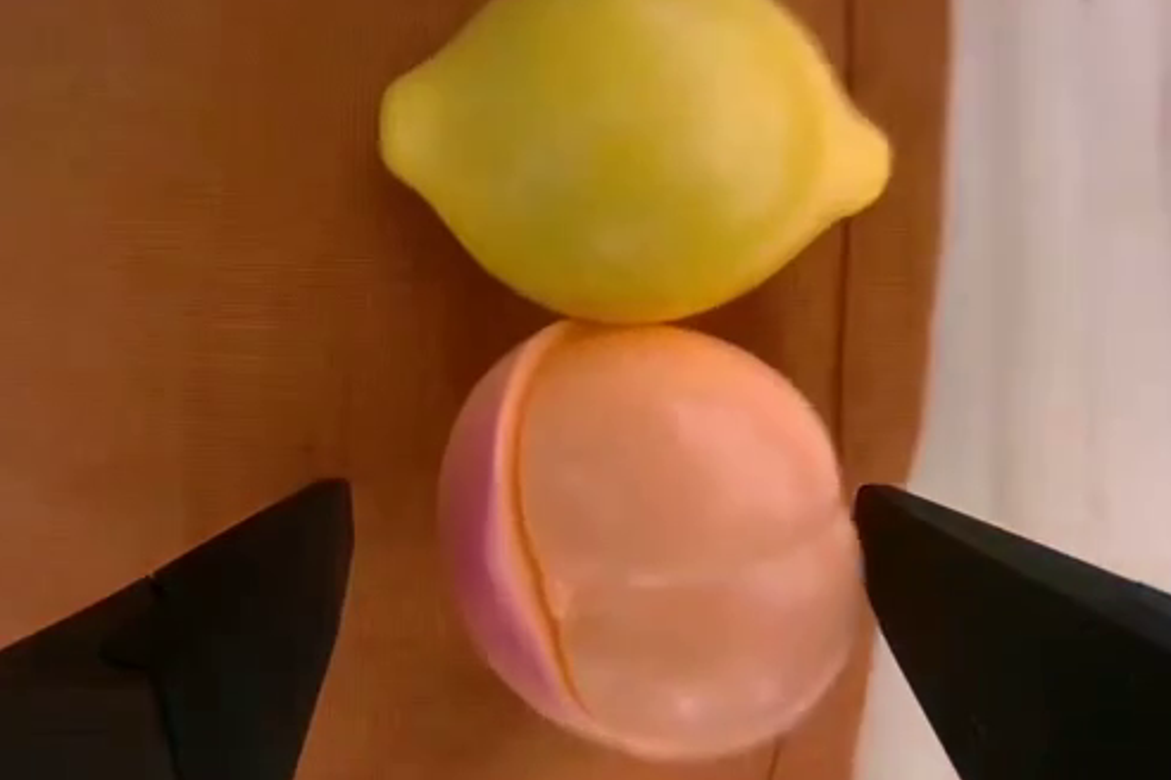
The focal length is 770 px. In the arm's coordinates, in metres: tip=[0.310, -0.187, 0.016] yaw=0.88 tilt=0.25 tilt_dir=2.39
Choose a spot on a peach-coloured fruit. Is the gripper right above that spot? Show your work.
Peach-coloured fruit: pixel (658, 533)
Where the gripper would land: (592, 517)
Offset right in the picture ≈ 0.005 m
Offset up in the picture ≈ 0.004 m
Picture right, in the arm's axes = (cos(yaw), sin(yaw)) = (cos(0.88), sin(0.88)) = (0.637, 0.771)
Picture up, in the arm's axes = (-sin(yaw), cos(yaw)) = (-0.771, 0.637)
Move = offset right × picture right + offset up × picture up = 0.005 × (0.637, 0.771) + 0.004 × (-0.771, 0.637) = (0.000, 0.006) m
New position = tip + move = (0.310, -0.187) + (0.000, 0.006) = (0.310, -0.181) m
Distance to move = √(0.000² + 0.006²) = 0.006 m
Lined up (within 0.02 m)? 0.006 < 0.02, so yes
